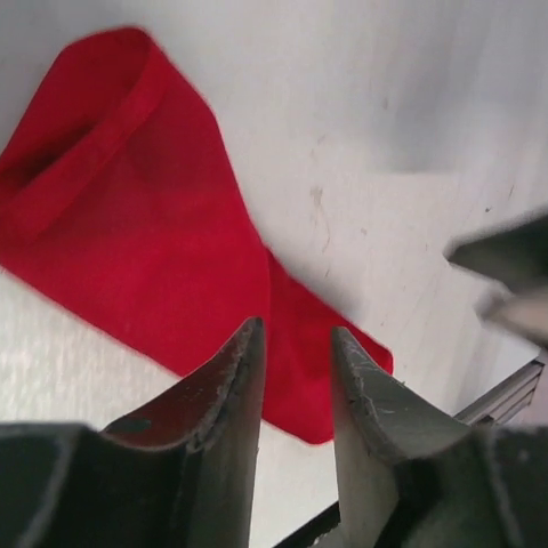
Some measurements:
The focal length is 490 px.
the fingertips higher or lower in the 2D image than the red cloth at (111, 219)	Lower.
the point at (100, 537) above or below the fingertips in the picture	Below.
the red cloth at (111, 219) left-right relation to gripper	Left.
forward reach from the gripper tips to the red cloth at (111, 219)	0.038 metres.
